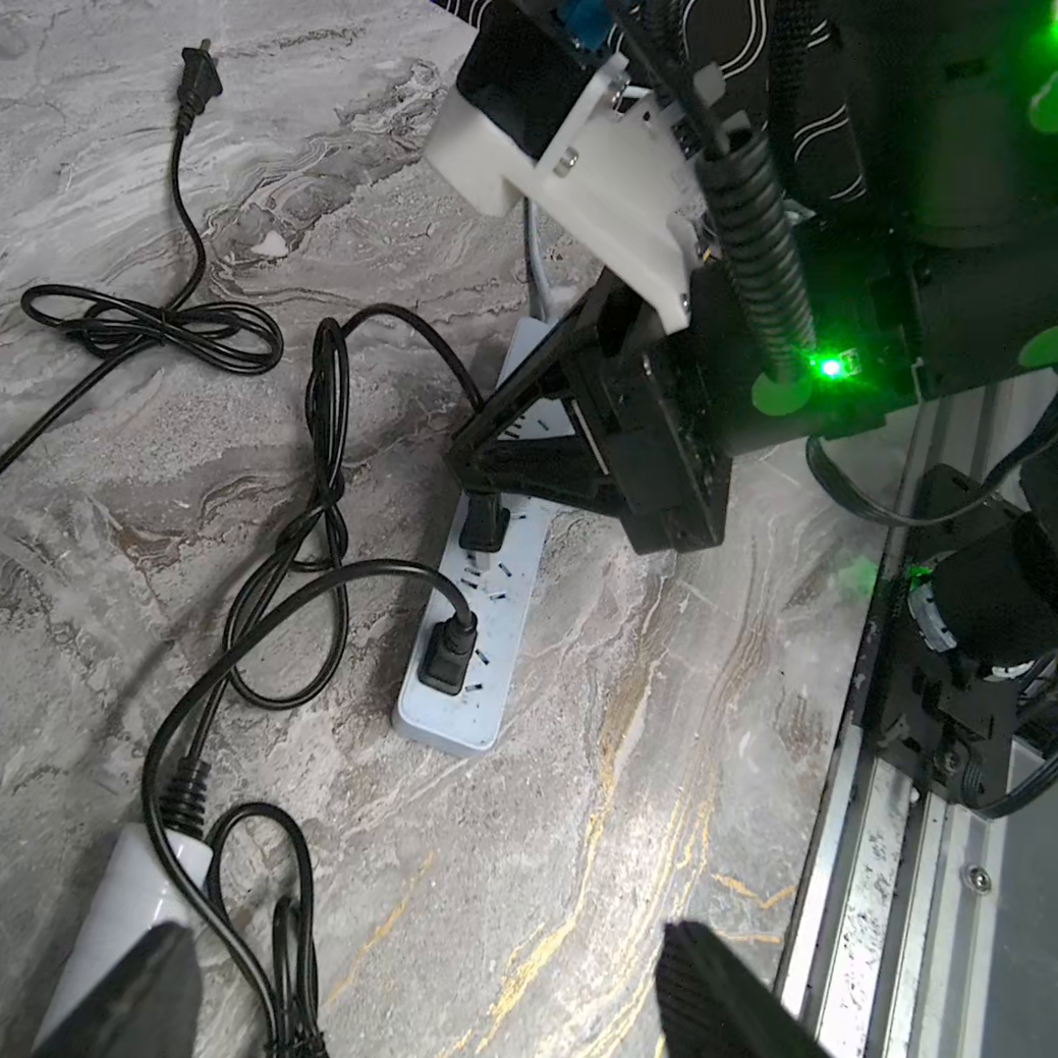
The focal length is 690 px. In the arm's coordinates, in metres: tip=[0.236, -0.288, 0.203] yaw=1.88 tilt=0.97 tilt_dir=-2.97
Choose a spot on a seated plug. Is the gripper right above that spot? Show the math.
Seated plug: pixel (446, 657)
Spot straight below the gripper: (336, 963)
Offset right in the picture ≈ 0.037 m
Offset up in the picture ≈ 0.106 m
Picture right, in the arm's axes = (cos(yaw), sin(yaw)) = (cos(1.88), sin(1.88)) = (-0.304, 0.953)
Picture up, in the arm's axes = (-sin(yaw), cos(yaw)) = (-0.953, -0.304)
Move = offset right × picture right + offset up × picture up = 0.037 × (-0.304, 0.953) + 0.106 × (-0.953, -0.304) = (-0.112, 0.003) m
New position = tip + move = (0.236, -0.288) + (-0.112, 0.003) = (0.124, -0.285) m
Length of the move = √((-0.112)² + 0.003²) = 0.112 m
Lined up (within 0.02 m)? 0.112 ≥ 0.02, so no
